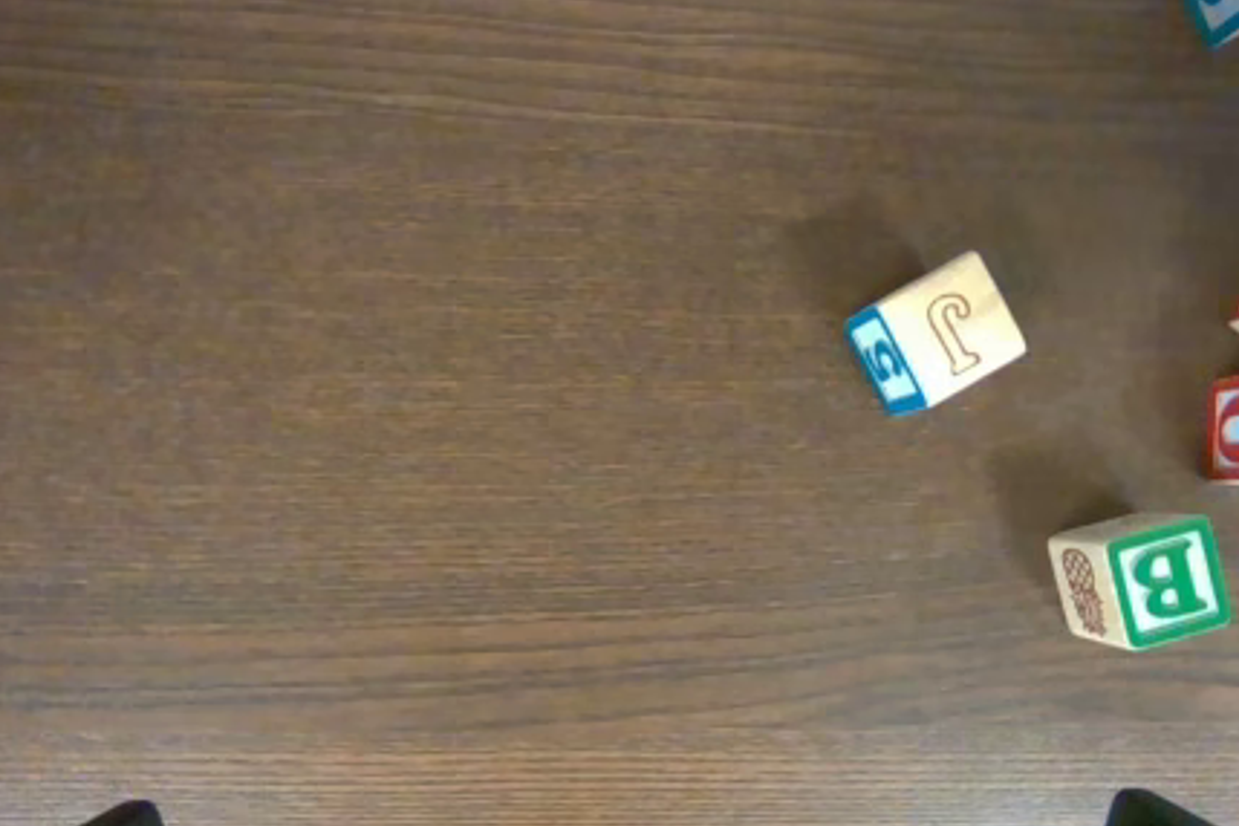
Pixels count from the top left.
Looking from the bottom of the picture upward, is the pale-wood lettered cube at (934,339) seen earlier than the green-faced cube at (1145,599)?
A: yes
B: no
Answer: B: no
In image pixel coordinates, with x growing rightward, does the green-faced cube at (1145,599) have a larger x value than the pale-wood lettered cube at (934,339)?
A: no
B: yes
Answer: B: yes
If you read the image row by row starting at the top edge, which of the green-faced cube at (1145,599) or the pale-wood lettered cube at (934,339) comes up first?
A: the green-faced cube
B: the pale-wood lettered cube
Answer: B: the pale-wood lettered cube
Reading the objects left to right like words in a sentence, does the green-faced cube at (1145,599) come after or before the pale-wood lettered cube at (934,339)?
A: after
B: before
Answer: A: after
